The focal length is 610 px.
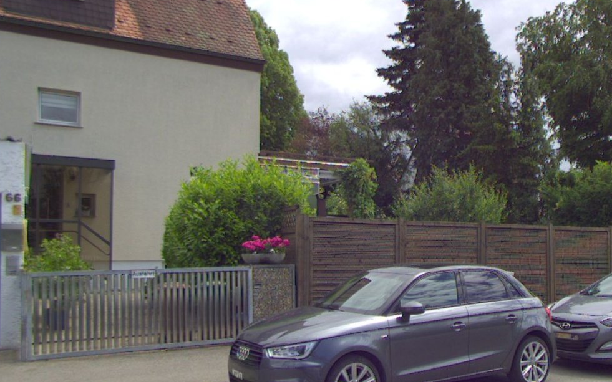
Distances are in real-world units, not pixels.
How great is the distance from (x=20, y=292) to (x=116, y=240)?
871cm

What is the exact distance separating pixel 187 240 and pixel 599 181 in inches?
777

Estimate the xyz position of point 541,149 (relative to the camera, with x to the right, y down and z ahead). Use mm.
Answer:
(12224, -2089, 30809)

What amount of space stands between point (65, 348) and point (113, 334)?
78 cm

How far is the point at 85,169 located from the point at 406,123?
22.4m

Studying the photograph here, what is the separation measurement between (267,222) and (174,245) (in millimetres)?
1675

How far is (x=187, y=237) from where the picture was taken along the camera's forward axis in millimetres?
10974

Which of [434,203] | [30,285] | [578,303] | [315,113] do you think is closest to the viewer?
[578,303]

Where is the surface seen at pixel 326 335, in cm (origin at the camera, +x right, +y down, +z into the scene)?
(19, 128, 558)

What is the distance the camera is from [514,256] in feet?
39.7

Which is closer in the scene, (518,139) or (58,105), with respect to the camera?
(58,105)

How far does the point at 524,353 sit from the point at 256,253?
15.5 ft

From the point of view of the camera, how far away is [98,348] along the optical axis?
8.82 m

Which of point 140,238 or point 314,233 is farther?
point 140,238

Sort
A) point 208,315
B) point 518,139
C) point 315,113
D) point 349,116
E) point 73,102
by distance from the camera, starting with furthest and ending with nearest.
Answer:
point 315,113
point 349,116
point 518,139
point 73,102
point 208,315

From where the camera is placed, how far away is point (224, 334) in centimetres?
955

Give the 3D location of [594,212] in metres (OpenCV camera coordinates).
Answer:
(12.32, 0.85, 24.90)

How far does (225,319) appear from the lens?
9699 millimetres

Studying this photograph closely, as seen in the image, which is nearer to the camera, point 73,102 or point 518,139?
point 73,102

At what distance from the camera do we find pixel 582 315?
7648 millimetres

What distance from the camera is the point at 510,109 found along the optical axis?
31.1 meters

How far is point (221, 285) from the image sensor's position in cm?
953

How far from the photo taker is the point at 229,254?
11068 mm
